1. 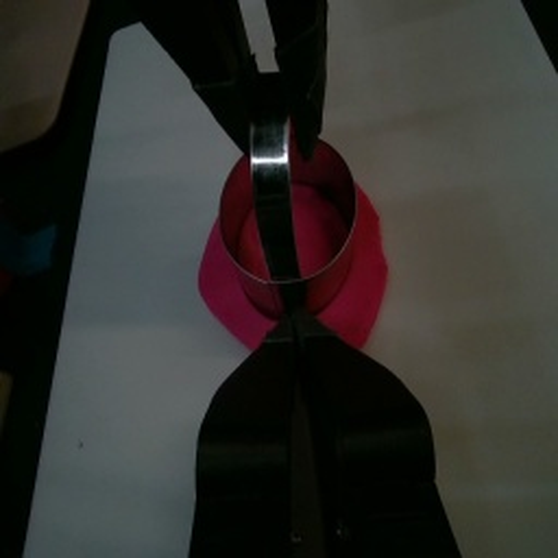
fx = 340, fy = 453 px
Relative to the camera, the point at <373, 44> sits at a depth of 0.201 m.
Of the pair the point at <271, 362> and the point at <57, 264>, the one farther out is the point at <57, 264>.
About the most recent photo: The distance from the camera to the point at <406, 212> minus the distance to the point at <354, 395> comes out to 0.082 m.
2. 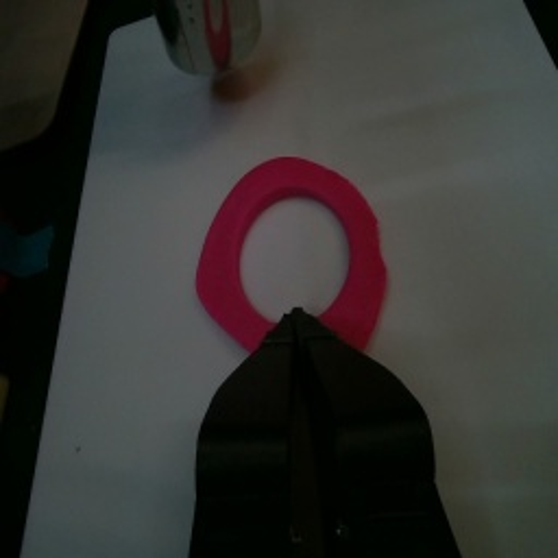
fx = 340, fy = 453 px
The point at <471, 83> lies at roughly 0.174 m from the camera.
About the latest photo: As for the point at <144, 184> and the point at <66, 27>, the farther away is the point at <66, 27>.
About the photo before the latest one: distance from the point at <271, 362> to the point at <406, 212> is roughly 0.099 m
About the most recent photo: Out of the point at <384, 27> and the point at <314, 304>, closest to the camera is the point at <314, 304>.
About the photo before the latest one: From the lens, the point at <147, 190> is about 0.196 m away.
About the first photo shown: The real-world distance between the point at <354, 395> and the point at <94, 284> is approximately 0.156 m.
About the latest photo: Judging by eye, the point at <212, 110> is 0.201 m from the camera.
